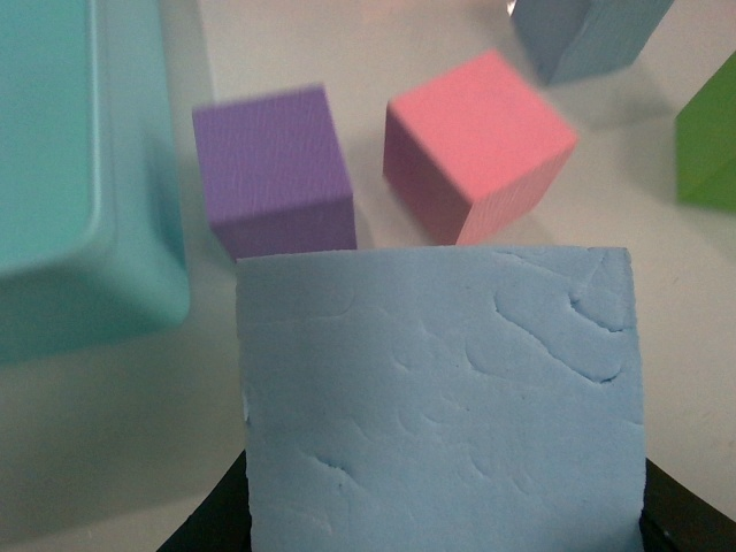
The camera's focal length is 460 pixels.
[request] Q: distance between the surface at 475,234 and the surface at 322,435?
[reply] About 0.175 metres, straight-line.
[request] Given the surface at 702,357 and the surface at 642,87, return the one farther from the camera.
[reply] The more distant is the surface at 642,87.
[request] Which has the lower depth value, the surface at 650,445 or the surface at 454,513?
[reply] It looks like the surface at 454,513 is nearer.
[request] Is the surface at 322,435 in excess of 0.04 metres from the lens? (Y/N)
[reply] Y.
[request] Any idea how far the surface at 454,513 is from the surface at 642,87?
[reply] Estimated: 0.313 metres.
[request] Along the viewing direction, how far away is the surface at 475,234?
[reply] 0.222 metres.
